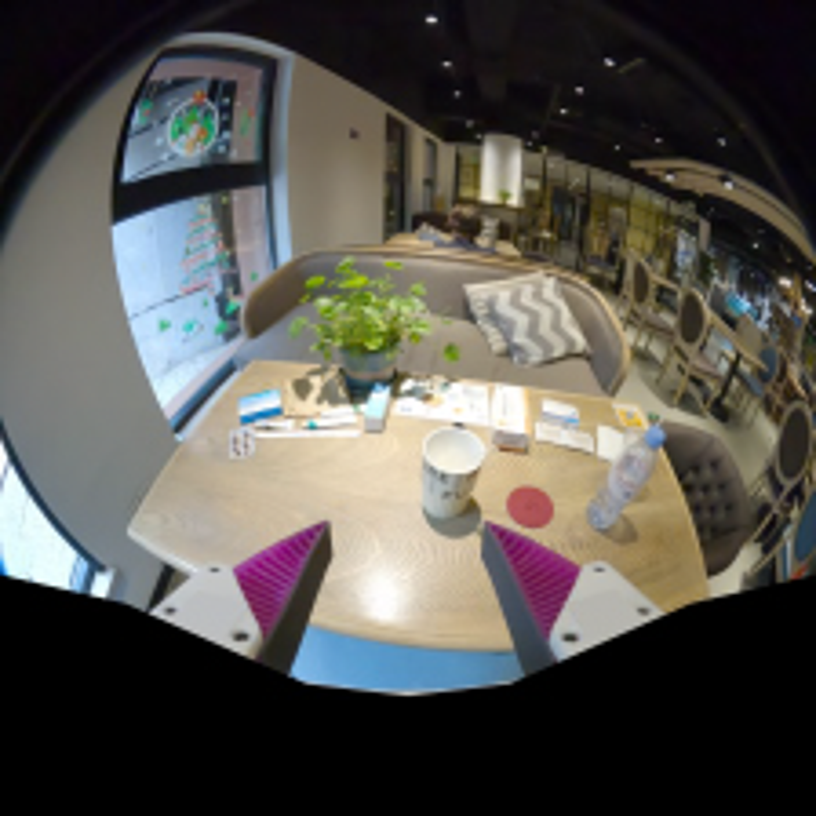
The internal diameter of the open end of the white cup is 3.4 in.
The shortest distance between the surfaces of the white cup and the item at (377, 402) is 6.6 in.
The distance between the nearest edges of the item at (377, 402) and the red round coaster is 11.0 in.
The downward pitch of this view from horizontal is 39 deg.
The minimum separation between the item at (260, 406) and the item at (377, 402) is 7.7 in.
